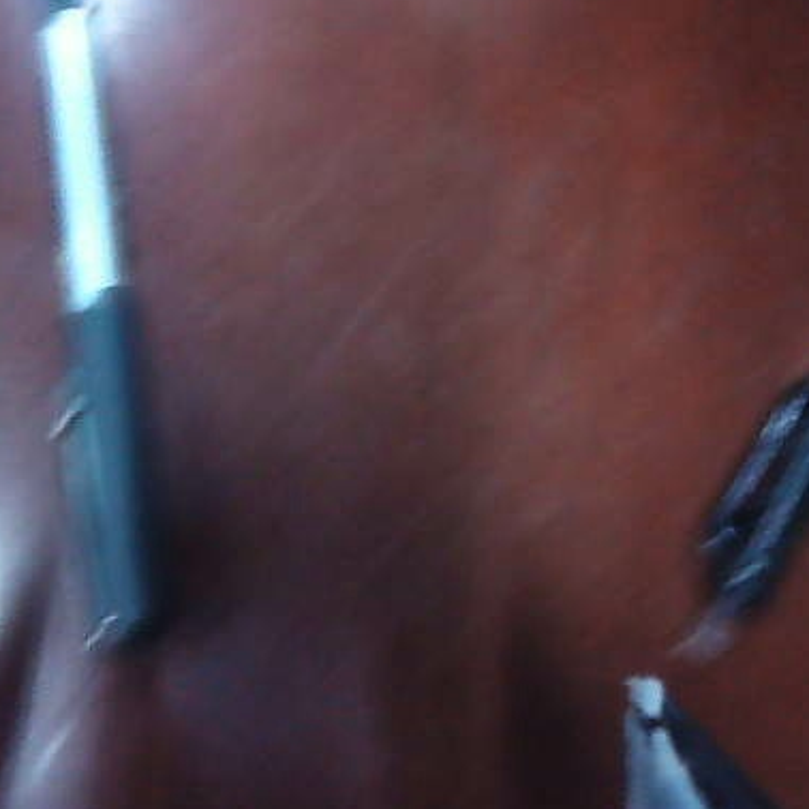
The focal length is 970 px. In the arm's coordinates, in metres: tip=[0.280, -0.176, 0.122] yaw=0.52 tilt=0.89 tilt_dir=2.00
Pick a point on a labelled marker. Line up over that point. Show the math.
Labelled marker: pixel (90, 311)
Spot straight below the gripper: (230, 696)
Gap right in the image ~ -0.029 m
Gap up in the image ~ 0.064 m
Image right, in the arm's axes = (cos(yaw), sin(yaw)) = (cos(0.52), sin(0.52)) = (0.868, 0.497)
Image up, in the arm's axes = (-sin(yaw), cos(yaw)) = (-0.497, 0.868)
Move = gap right * image right + gap up * image up = -0.029 * (0.868, 0.497) + 0.064 * (-0.497, 0.868) = (-0.057, 0.041) m
New position = tip + move = (0.280, -0.176) + (-0.057, 0.041) = (0.223, -0.135) m
Distance to move = sqrt((-0.057)**2 + 0.041**2) = 0.070 m
Lined up already (within 0.02 m)? 0.070 >= 0.02, so no
